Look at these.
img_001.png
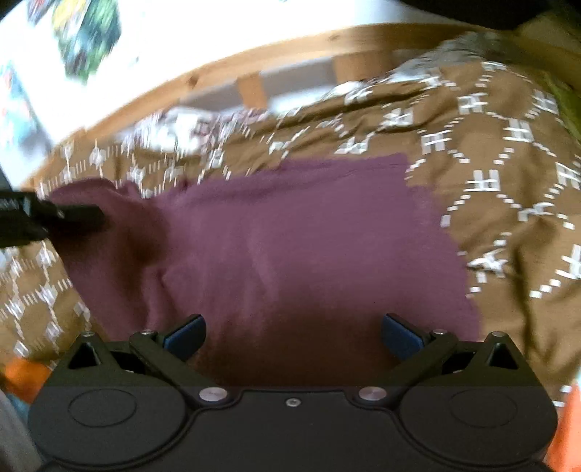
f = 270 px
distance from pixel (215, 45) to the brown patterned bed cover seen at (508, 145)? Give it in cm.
Around 56.5cm.
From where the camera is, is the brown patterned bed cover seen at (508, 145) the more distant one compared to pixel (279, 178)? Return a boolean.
false
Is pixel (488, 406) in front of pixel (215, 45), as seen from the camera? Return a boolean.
true
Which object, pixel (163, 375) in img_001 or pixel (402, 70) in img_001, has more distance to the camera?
It would be pixel (402, 70) in img_001.
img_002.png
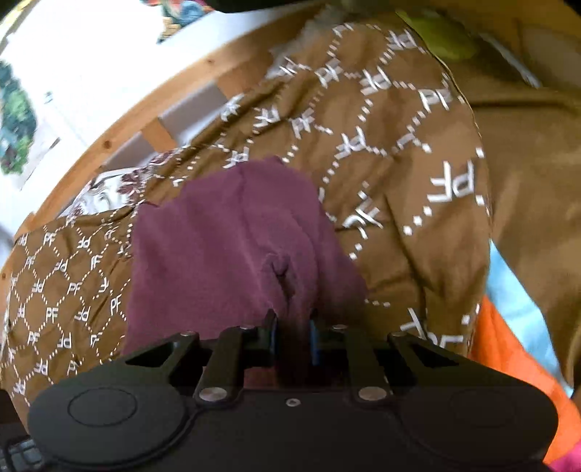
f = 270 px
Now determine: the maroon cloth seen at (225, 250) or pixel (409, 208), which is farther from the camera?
The maroon cloth seen at (225, 250) sits farther back.
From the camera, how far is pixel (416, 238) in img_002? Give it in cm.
16.0cm.
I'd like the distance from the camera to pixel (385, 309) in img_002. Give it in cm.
It's roughly 17.2cm from the lens.
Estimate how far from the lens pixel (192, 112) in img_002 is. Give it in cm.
Approximately 49.6cm.
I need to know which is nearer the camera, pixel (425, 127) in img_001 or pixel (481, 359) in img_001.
Pixel (481, 359) in img_001 is nearer.
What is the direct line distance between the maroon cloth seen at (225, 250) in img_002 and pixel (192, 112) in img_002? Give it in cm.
roughly 44.8cm
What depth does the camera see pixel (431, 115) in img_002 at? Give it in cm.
The camera is 18.2cm from pixel (431, 115) in img_002.
